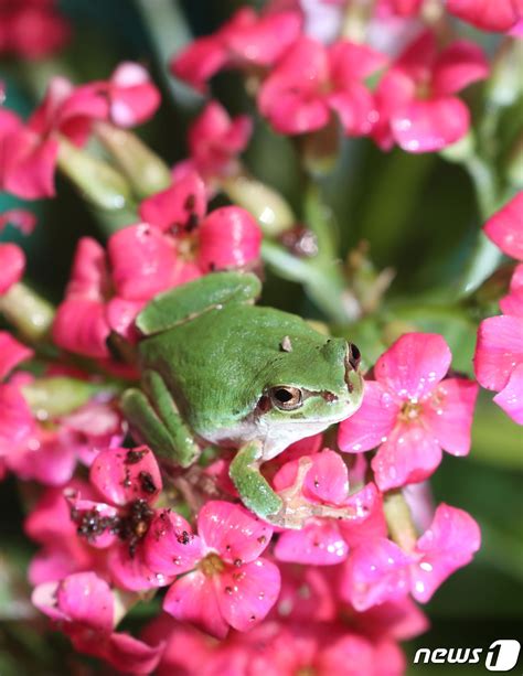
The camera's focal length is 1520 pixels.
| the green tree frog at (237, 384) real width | 2.2 cm |
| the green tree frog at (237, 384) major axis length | 3.2 cm |
